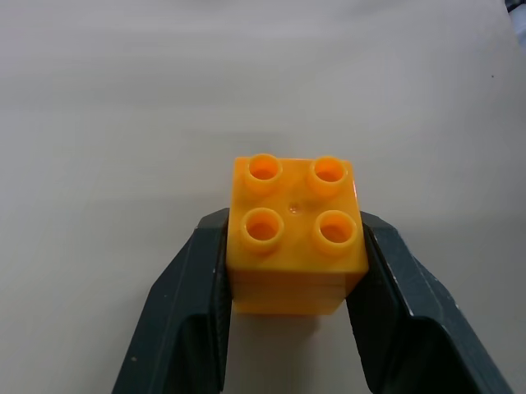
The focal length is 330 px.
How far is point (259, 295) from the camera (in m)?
0.085
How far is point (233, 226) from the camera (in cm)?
7.6
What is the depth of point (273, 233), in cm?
7.4
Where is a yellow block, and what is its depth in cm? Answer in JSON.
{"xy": [297, 254], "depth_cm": 7.2}
